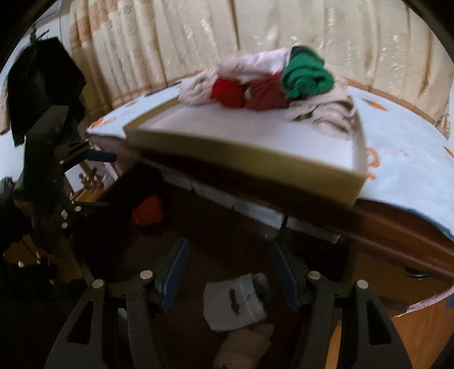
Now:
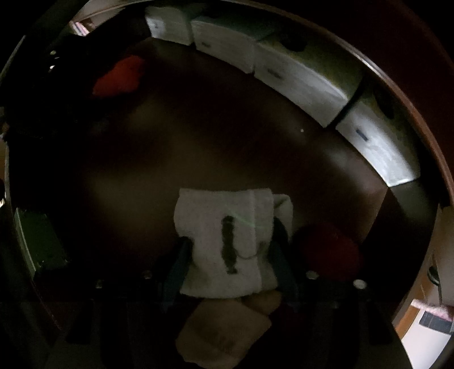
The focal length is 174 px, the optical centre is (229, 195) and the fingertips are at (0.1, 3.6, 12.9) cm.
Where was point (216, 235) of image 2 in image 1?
[227, 299]
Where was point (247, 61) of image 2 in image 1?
[228, 202]
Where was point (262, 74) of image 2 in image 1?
[238, 208]
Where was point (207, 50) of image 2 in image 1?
[203, 194]
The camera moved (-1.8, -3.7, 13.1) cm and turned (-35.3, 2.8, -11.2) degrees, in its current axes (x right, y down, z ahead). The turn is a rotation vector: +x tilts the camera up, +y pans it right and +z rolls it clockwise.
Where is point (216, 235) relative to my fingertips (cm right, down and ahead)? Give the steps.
Same point in image 1: (227, 299)
Lens distortion: too large to triangulate
Depth ≈ 11.0 cm
Right of the camera = (x − centre x) × depth ÷ focal length = (216 − 229) × 11.0 ÷ 174 = -0.8 cm
Down from the camera = (y − centre y) × depth ÷ focal length = (235 − 195) × 11.0 ÷ 174 = 2.5 cm
From the fingertips = (right, down, depth) − fingertips = (-0.8, 2.5, 11.0) − (0.1, 3.6, 12.9) = (-0.9, -1.1, -1.9) cm
If I closed now, would that point be between the fingertips? maybe
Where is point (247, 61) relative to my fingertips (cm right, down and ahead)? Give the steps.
Same point in image 1: (228, 202)
Lens distortion: too large to triangulate
Depth ≈ 13.7 cm
Right of the camera ≈ 1.9 cm
Down from the camera ≈ -13.5 cm
From the fingertips = (right, down, depth) − fingertips = (1.9, -13.5, 13.7) − (0.1, 3.6, 12.9) = (1.8, -17.1, 0.8) cm
If I closed now, would that point be between the fingertips? no
